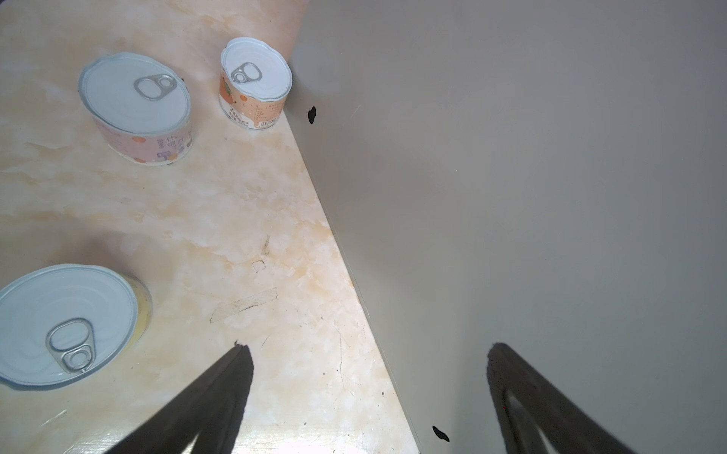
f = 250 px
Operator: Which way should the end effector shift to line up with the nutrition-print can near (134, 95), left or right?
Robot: left
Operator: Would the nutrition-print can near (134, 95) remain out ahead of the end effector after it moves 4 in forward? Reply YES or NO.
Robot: YES
